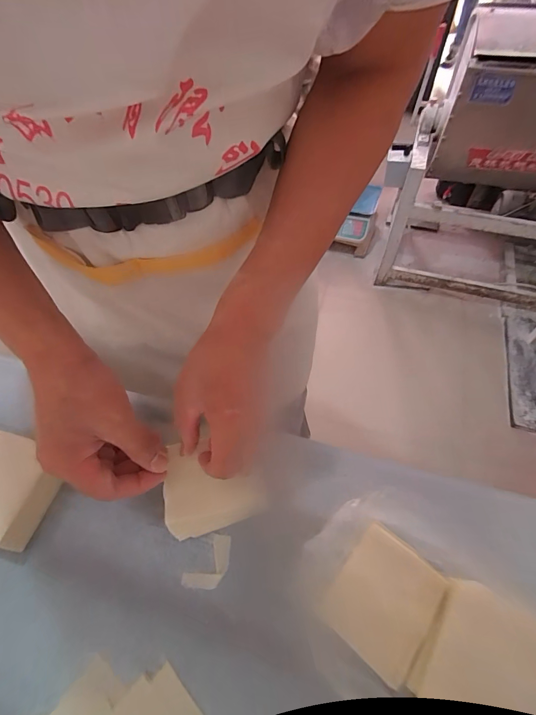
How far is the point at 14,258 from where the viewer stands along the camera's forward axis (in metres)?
0.294

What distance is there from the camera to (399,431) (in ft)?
4.103

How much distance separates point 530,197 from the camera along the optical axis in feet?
4.960

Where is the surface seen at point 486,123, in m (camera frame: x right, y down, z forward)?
(0.694, -0.743, 1.097)

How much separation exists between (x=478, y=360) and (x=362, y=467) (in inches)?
51.41

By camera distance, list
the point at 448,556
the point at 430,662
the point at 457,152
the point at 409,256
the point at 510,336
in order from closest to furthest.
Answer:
the point at 430,662 < the point at 448,556 < the point at 457,152 < the point at 510,336 < the point at 409,256

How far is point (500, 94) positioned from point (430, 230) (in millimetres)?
916

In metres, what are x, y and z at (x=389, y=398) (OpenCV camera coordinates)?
(0.476, 0.161, 1.355)

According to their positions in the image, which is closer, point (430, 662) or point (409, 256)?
point (430, 662)

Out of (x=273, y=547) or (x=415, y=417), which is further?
(x=415, y=417)

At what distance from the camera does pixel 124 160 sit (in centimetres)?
25.3

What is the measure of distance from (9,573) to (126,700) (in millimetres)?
159

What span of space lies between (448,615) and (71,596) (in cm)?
33.2

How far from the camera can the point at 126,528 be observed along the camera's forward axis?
0.344m

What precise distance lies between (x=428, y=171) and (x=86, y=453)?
4.813ft

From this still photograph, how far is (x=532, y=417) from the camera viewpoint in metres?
1.246

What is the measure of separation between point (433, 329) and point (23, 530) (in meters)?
1.553

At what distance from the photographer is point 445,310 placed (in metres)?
1.555

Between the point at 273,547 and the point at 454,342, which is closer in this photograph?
the point at 273,547

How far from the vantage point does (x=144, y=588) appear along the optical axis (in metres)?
0.317

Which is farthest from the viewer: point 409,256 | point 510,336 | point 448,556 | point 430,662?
point 409,256

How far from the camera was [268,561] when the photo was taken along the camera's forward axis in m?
0.319

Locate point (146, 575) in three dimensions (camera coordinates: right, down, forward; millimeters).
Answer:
(-114, 204, 323)
